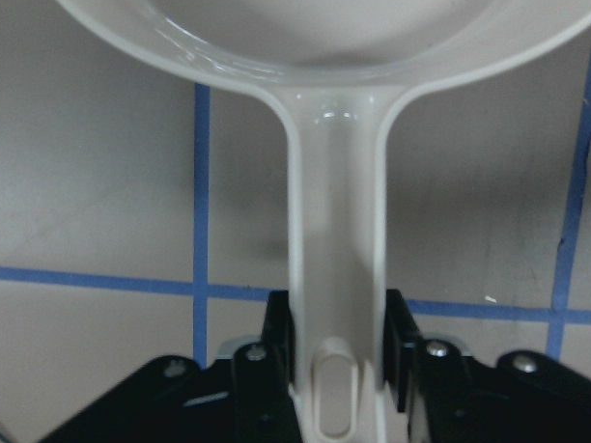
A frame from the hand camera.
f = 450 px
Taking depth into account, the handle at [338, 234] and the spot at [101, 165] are 23.8 cm apart.
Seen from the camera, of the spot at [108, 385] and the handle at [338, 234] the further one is the spot at [108, 385].
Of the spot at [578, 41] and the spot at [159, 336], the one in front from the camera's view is the spot at [578, 41].
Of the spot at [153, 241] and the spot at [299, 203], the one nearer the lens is the spot at [299, 203].
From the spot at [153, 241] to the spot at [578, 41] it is 31.7 cm.
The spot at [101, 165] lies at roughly 32.5 cm from the camera.
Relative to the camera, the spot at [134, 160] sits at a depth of 32.3 cm.
